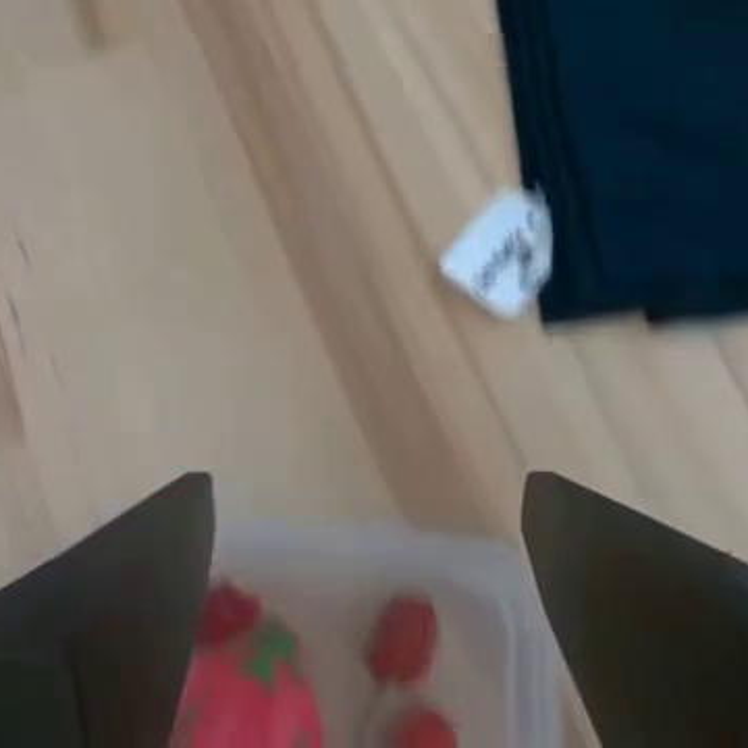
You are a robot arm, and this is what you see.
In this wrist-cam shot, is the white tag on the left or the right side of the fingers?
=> Right
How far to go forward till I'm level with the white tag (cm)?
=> 16.5 centimeters
